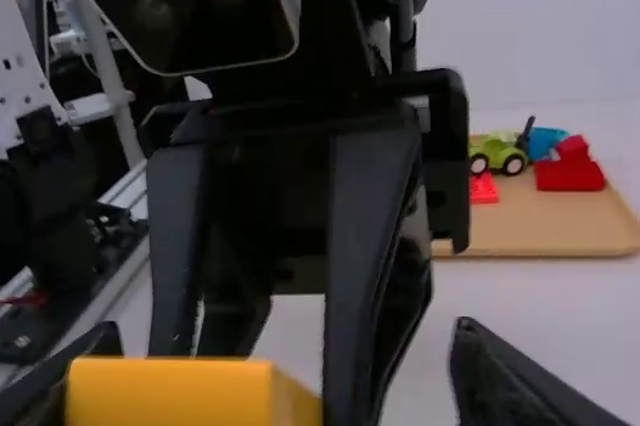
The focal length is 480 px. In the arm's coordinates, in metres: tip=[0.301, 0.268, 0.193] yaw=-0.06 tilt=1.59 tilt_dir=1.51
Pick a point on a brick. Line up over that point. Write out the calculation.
Brick: at (181, 408)
Where the gripper would land: below the image
Error right in the image ≈ -0.014 m
Error up in the image ≈ -0.025 m (as if seen from straight overhead; perspective puts the point's pixel above the landing spot)
Image right, in the arm's axes = (cos(yaw), sin(yaw)) = (cos(-0.06), sin(-0.06)) = (0.998, -0.060)
Image up, in the arm's axes = (-sin(yaw), cos(yaw)) = (0.060, 0.998)
Move = error right × image right + error up × image up = -0.014 × (0.998, -0.060) + (-0.025) × (0.060, 0.998) = (-0.015, -0.024) m
Target = tip + move = (0.301, 0.268) + (-0.015, -0.024) = (0.286, 0.244) m
Distance to move = √((-0.015)² + (-0.024)²) = 0.028 m
Lined up to begin with (within 0.02 m)? 0.028 ≥ 0.02, so no
